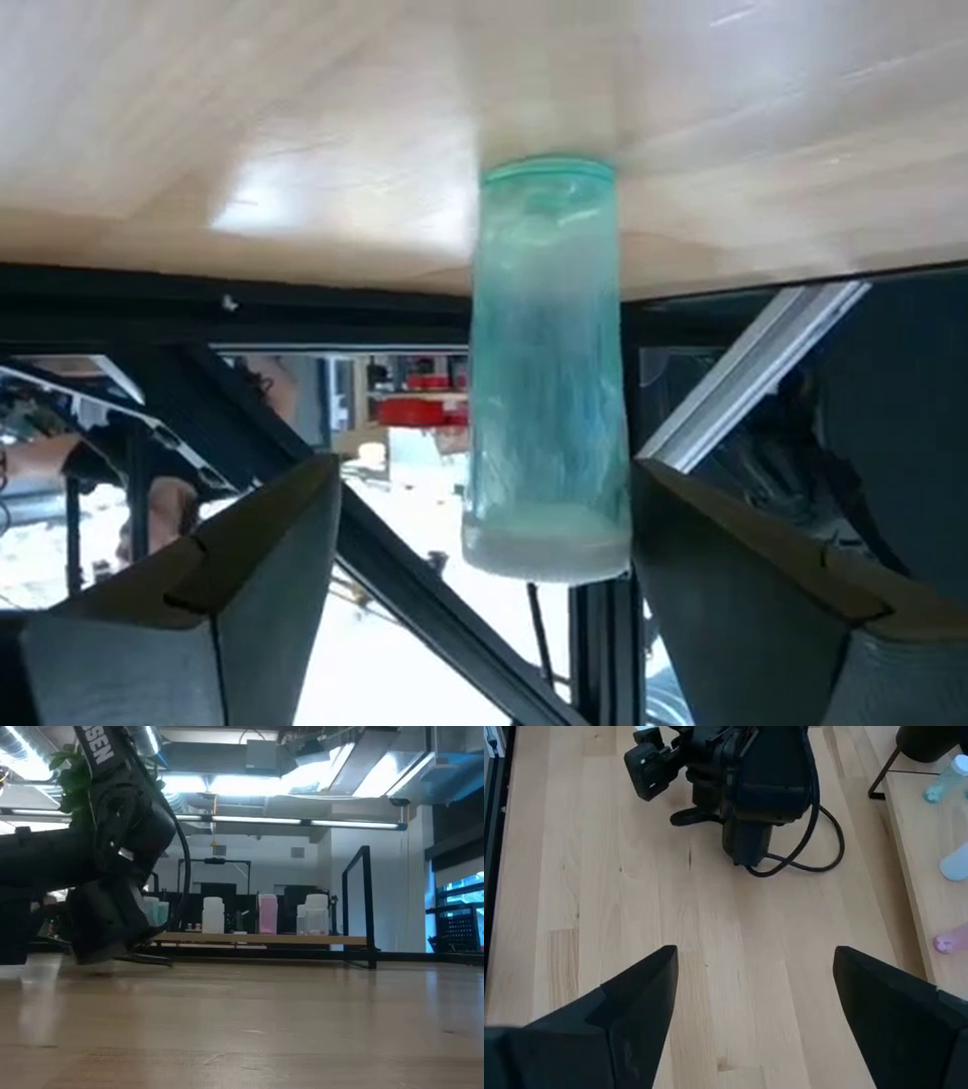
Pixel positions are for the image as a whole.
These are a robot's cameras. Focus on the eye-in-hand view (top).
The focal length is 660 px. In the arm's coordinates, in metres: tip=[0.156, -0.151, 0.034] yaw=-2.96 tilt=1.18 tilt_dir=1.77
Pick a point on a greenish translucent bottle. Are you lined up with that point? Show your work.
Greenish translucent bottle: at (544, 373)
Spot straight below the gripper: (484, 465)
Error right in the picture ≈ 0.009 m
Error up in the picture ≈ 0.011 m
Picture right, in the arm's axes = (cos(yaw), sin(yaw)) = (cos(-2.96), sin(-2.96)) = (-0.984, -0.181)
Picture up, in the arm's axes = (-sin(yaw), cos(yaw)) = (0.181, -0.984)
Move = error right × picture right + error up × picture up = 0.009 × (-0.984, -0.181) + 0.011 × (0.181, -0.984) = (-0.007, -0.012) m
Target = tip + move = (0.156, -0.151) + (-0.007, -0.012) = (0.149, -0.163) m
Distance to move = √((-0.007)² + (-0.012)²) = 0.014 m
Lined up (within 0.02 m)? 0.014 < 0.02, so yes
